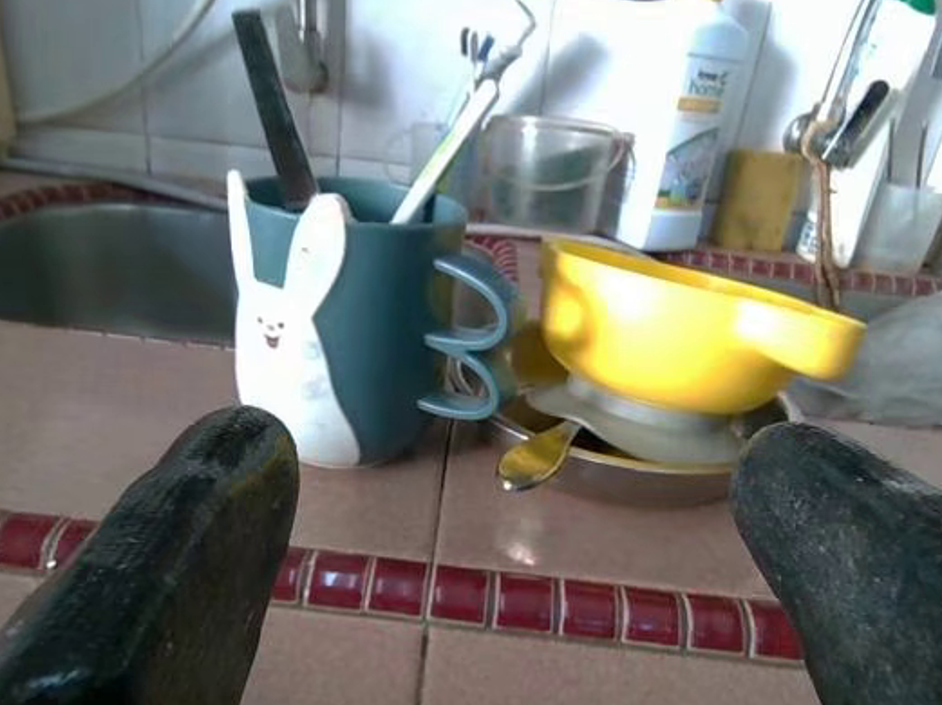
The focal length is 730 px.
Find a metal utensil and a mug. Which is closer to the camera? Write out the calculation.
Metal utensil: pixel (295, 178), depth ≈ 21.3 cm
Mug: pixel (348, 340), depth ≈ 23.6 cm
Compare the depths: 21.3 < 23.6
Closer: metal utensil
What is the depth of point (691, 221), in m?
0.660
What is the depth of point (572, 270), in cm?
26.9
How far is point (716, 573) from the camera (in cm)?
24.6
